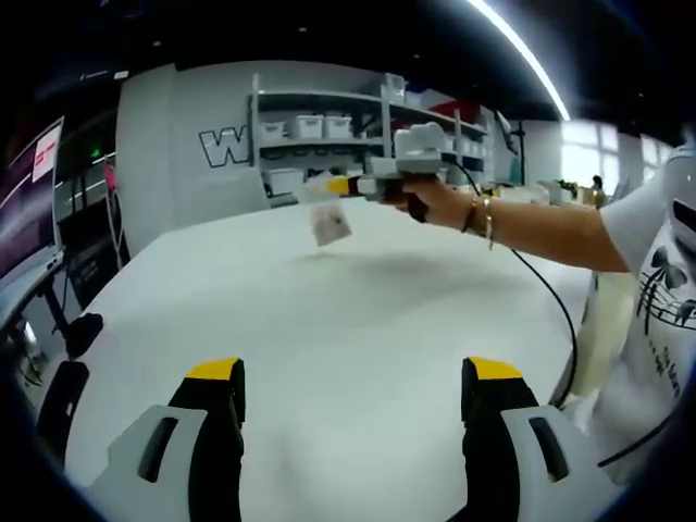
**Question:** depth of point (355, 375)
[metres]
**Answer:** Approximately 0.172 m.

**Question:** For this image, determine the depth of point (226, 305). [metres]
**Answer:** Close to 0.279 m.

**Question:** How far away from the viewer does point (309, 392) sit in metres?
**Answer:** Depth: 0.157 m.

